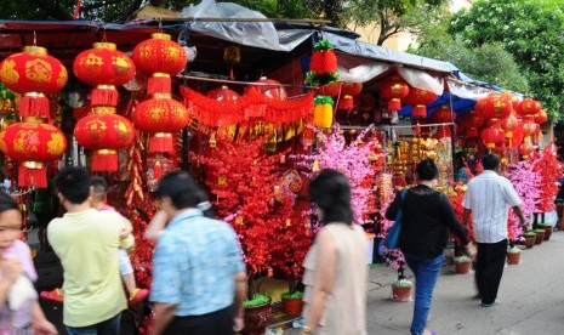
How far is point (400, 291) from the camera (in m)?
6.270
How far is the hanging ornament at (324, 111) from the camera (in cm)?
558.2
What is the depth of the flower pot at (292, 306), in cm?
572.7
